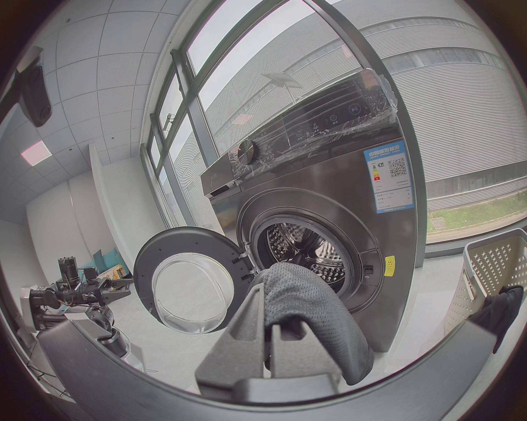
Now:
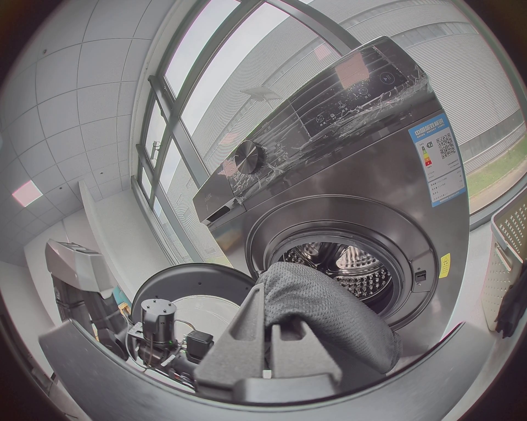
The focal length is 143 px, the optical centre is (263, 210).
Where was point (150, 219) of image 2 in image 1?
[154, 187]
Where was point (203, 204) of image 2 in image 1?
[208, 181]
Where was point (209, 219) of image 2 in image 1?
[212, 193]
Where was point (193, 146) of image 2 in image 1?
[206, 122]
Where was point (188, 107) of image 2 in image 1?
[206, 85]
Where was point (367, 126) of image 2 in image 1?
[331, 144]
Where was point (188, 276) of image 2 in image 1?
[188, 236]
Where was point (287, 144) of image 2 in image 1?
[274, 148]
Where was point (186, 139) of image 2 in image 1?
[200, 115]
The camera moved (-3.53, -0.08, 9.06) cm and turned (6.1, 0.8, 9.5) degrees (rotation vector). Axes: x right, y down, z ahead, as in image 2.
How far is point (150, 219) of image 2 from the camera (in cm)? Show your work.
In image 1: (154, 187)
Lens distortion: too large to triangulate
Estimated depth ≈ 290.2 cm
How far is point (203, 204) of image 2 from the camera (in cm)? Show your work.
In image 1: (208, 181)
Lens distortion: small
Without the rotation = (208, 181) rotated by (-6.1, -0.8, -9.5) degrees = (204, 206)
Disparity in y = 206 - 204 = 2 px, too small to triangulate
Estimated depth ≈ 39.6 cm
